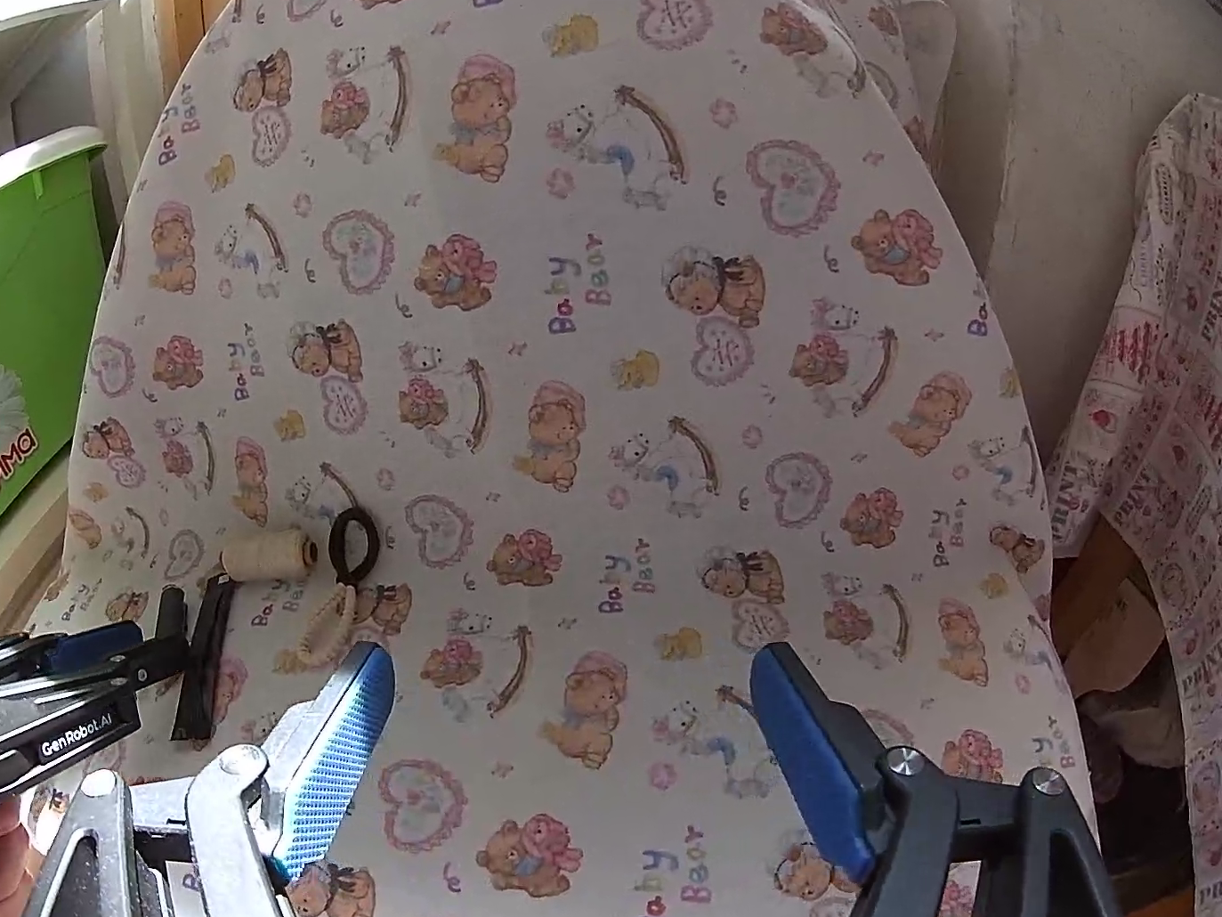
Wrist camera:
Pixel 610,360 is 9 cm above the work surface.
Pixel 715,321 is 10 cm above the work surface.
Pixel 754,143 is 17 cm above the work surface.
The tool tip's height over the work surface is 7 cm.
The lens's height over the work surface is 19 cm.
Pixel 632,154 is 17 cm above the work surface.
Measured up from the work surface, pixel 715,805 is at 0 cm.
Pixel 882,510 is 2 cm above the work surface.
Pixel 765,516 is 2 cm above the work surface.
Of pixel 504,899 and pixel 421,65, pixel 504,899 is lower.
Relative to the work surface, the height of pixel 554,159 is 17 cm.
